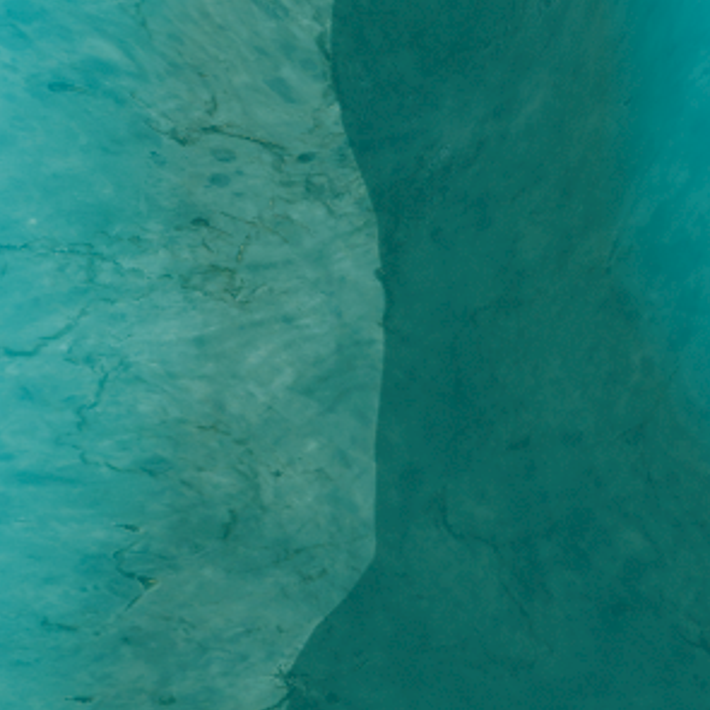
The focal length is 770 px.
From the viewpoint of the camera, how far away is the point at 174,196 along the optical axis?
9.05 metres

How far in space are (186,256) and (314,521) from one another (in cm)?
339

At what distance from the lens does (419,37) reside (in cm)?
1085

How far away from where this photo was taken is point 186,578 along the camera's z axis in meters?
8.38

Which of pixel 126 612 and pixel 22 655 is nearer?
pixel 22 655

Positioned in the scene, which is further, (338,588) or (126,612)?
(338,588)

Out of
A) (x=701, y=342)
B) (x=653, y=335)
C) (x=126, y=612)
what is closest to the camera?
(x=701, y=342)

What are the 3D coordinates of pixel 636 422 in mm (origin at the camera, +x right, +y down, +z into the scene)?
(2515, 571, 6992)

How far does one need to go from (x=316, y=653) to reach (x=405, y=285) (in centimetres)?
448

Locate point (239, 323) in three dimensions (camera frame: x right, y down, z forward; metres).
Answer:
(-1.31, -0.39, 8.68)

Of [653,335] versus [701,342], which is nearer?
[701,342]

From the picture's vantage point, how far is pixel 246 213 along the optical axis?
9415 mm

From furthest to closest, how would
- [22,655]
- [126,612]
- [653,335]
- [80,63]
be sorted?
[80,63] > [126,612] > [22,655] > [653,335]

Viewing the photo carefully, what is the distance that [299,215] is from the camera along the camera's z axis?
9603 mm

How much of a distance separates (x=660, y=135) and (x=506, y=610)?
5516 millimetres

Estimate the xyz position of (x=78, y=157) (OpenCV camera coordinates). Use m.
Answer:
(-3.17, -2.28, 8.60)

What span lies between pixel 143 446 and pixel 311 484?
2046 millimetres

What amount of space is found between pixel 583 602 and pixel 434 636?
1.99 meters

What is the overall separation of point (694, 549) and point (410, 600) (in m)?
3.67

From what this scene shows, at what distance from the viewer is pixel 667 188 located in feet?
19.3

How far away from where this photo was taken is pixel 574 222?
755 centimetres

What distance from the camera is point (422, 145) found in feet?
33.3

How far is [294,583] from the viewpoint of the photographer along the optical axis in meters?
9.13
